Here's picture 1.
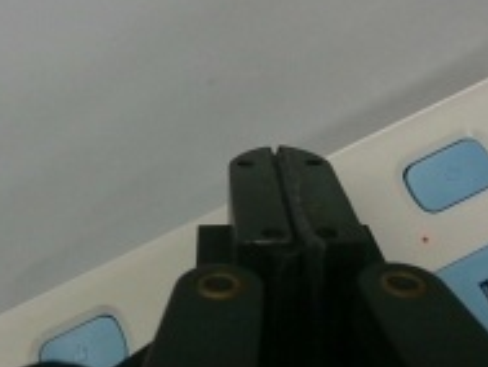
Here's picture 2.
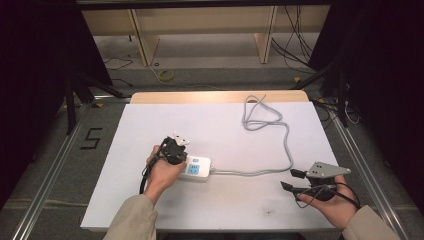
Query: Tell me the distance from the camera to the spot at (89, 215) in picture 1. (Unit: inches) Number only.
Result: 6.1
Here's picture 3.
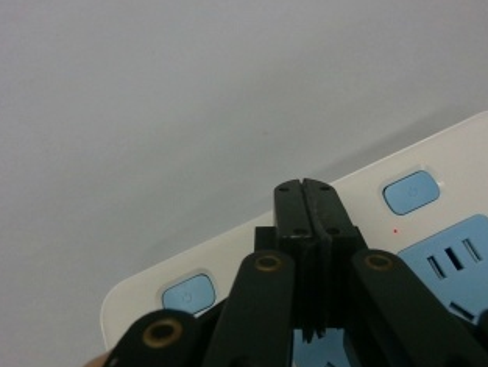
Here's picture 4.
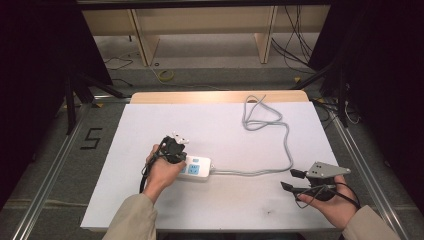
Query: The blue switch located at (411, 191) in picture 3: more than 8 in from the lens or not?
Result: no
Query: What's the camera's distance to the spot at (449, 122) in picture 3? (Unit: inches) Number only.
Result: 5.8
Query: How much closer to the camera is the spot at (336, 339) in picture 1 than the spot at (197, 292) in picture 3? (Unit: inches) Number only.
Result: 1.4
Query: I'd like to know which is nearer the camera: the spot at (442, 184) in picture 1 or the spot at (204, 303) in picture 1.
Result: spot at (204, 303) in picture 1
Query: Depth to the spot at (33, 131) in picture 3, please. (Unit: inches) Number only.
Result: 7.6
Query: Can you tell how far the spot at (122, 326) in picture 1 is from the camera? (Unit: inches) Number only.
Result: 4.6
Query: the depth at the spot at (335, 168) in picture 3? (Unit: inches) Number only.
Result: 6.0
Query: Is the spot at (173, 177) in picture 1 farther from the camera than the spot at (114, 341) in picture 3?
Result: yes
